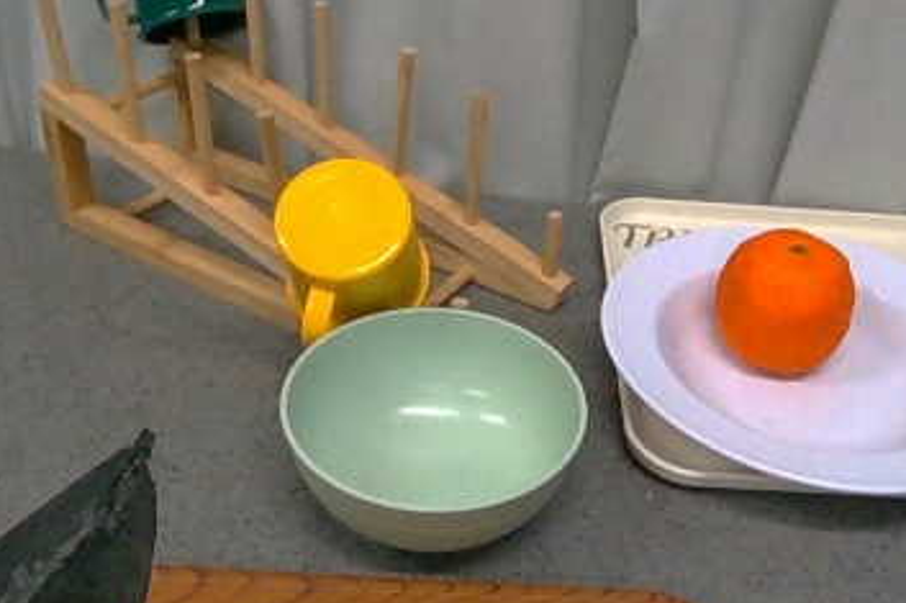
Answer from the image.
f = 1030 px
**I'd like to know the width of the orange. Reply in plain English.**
Edge to edge, the orange spans 7.1 cm.

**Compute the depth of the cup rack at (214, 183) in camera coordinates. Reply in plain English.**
The cup rack at (214, 183) lies at roughly 58.7 cm from the camera.

